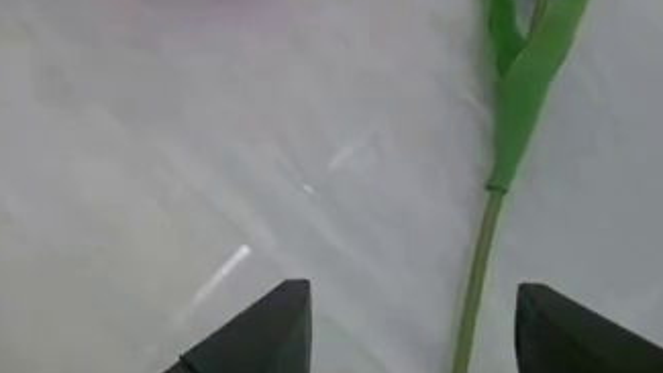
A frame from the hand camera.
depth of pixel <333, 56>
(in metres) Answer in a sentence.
It's about 0.248 m away.
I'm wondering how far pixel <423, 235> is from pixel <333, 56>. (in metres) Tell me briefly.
About 0.075 m, straight-line.
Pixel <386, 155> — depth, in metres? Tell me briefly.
Roughly 0.237 m.
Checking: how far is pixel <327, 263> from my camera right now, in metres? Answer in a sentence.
It's roughly 0.222 m from the lens.
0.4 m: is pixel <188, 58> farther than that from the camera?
No.
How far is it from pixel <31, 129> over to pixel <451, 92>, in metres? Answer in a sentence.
I'd say 0.149 m.
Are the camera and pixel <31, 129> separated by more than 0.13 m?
Yes.
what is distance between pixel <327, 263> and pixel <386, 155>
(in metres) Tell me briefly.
Just about 0.045 m.
